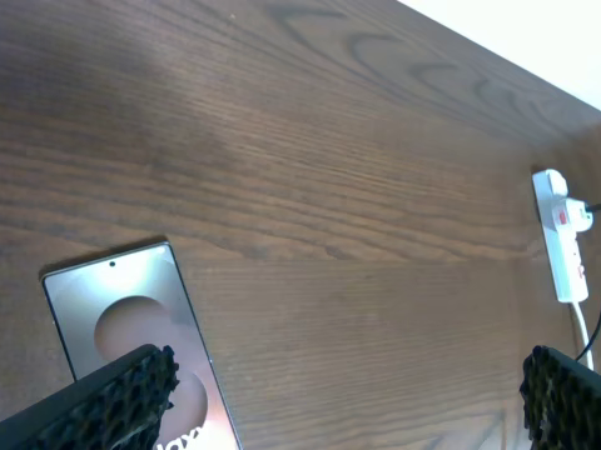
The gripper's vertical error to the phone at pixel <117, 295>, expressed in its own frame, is 0.082 m down.
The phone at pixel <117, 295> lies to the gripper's left.
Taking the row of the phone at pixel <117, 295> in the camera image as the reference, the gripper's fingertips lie below it.
